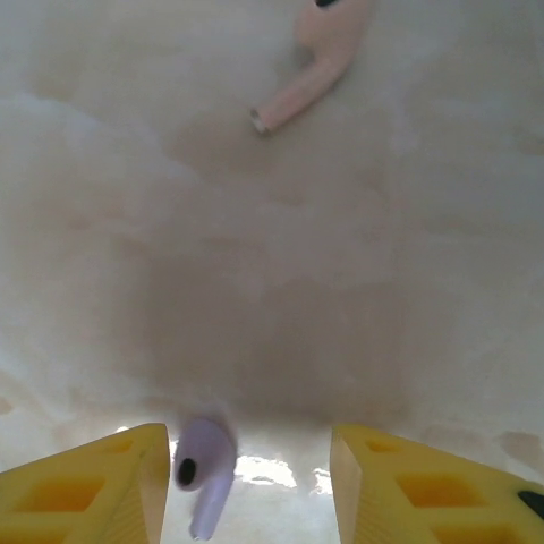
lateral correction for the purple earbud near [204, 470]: left by 0.01 meters
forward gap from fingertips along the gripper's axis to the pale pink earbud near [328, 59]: 0.03 meters
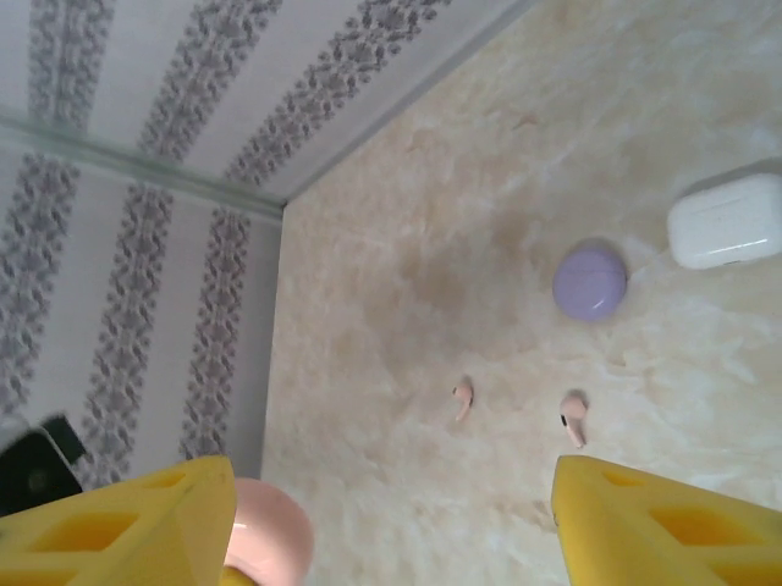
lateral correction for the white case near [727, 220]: right by 0.18 meters
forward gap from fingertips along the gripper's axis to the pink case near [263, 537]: 0.04 meters
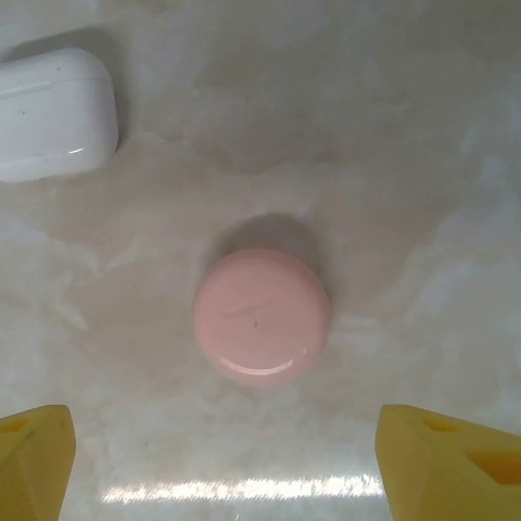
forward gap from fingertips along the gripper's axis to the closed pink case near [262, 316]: 0.05 meters
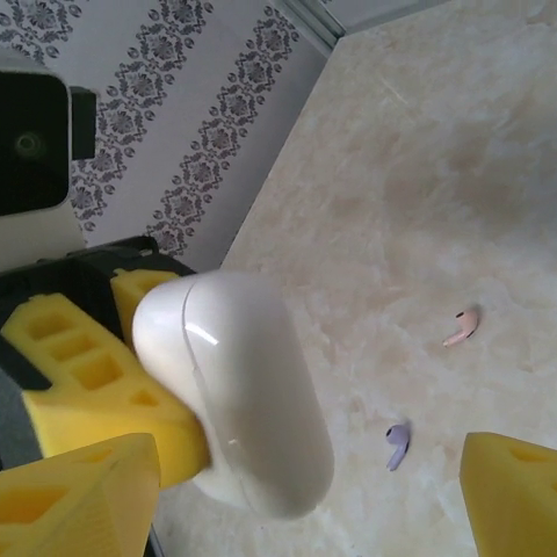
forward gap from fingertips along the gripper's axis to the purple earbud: 0.18 meters
